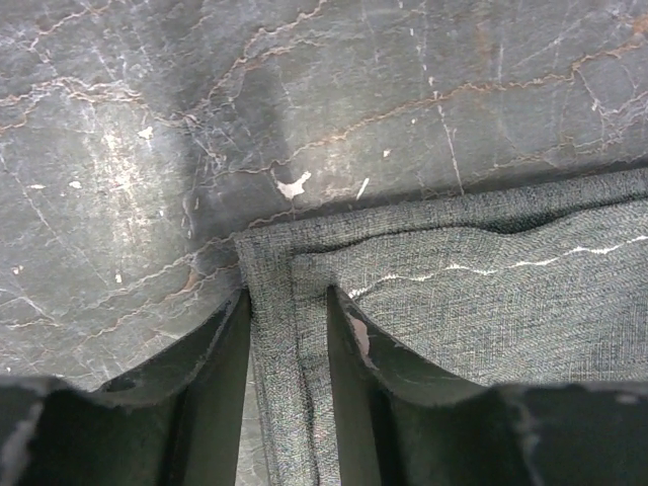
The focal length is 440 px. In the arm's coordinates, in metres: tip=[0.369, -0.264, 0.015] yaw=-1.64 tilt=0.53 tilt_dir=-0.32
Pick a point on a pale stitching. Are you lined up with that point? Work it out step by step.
Pale stitching: pixel (388, 277)
Where the gripper would land: (286, 298)
Error right in the picture ≈ 0.036 m
Error up in the picture ≈ 0.004 m
Picture right, in the arm's axes = (cos(yaw), sin(yaw)) = (cos(-1.64), sin(-1.64)) = (-0.069, -0.998)
Picture up, in the arm's axes = (-sin(yaw), cos(yaw)) = (0.998, -0.069)
Move = error right * picture right + error up * picture up = 0.036 * (-0.069, -0.998) + 0.004 * (0.998, -0.069) = (0.002, -0.036) m
Target = tip + move = (0.369, -0.264) + (0.002, -0.036) = (0.371, -0.300) m
Length of the move = sqrt(0.002^2 + (-0.036)^2) = 0.036 m
Lined up (within 0.02 m)? 0.036 >= 0.02, so no
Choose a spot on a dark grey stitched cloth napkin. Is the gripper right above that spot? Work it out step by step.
Dark grey stitched cloth napkin: pixel (540, 284)
Where the gripper would land: (286, 298)
Error right in the picture ≈ 0.095 m
Error up in the picture ≈ -0.001 m
Picture right, in the arm's axes = (cos(yaw), sin(yaw)) = (cos(-1.64), sin(-1.64)) = (-0.069, -0.998)
Picture up, in the arm's axes = (-sin(yaw), cos(yaw)) = (0.998, -0.069)
Move = error right * picture right + error up * picture up = 0.095 * (-0.069, -0.998) + (-0.001) * (0.998, -0.069) = (-0.008, -0.095) m
Target = tip + move = (0.369, -0.264) + (-0.008, -0.095) = (0.361, -0.359) m
Length of the move = sqrt((-0.008)^2 + (-0.095)^2) = 0.095 m
Lined up (within 0.02 m)? 0.095 >= 0.02, so no
